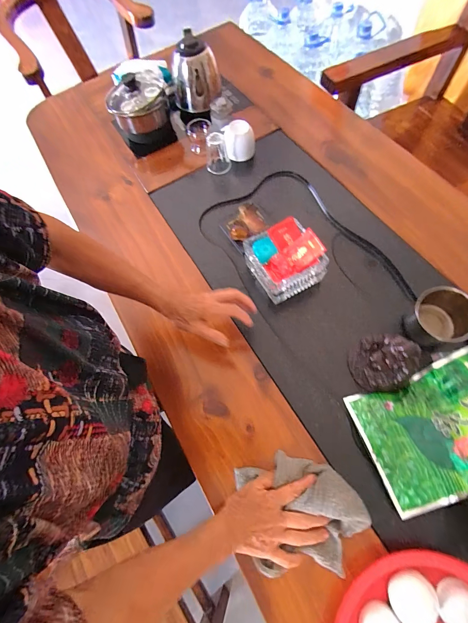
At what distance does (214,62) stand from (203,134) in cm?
20.8

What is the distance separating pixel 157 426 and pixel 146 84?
835 millimetres

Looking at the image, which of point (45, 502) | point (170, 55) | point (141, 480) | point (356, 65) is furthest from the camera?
point (356, 65)

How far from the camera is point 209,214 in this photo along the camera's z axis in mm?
698

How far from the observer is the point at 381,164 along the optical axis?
73.5 cm

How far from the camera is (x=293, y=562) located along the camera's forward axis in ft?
1.33

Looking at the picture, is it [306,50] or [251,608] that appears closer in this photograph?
[251,608]

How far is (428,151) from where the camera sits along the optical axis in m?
1.16

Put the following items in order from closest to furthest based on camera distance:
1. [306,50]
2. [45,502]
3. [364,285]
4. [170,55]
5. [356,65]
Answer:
[45,502] < [364,285] < [170,55] < [356,65] < [306,50]

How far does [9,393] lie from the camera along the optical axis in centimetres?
20.4

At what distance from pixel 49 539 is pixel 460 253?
2.580 feet

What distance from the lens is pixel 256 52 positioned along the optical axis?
0.94 m

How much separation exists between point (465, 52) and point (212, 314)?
1564 millimetres

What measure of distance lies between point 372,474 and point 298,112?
2.996ft

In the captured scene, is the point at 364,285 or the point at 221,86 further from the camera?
the point at 221,86

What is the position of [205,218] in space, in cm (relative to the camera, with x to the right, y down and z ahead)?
(-6.6, -21.7, 69.3)

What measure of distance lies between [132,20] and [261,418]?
68.63 inches

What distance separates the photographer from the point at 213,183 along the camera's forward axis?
75.5 centimetres

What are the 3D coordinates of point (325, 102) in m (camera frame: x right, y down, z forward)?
(0.258, -0.589, 0.837)

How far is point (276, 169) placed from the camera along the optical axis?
0.75 meters

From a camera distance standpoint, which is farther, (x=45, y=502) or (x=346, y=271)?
(x=346, y=271)

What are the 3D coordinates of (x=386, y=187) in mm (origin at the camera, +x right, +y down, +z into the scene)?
(371, -303, 724)

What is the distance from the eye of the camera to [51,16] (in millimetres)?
1333
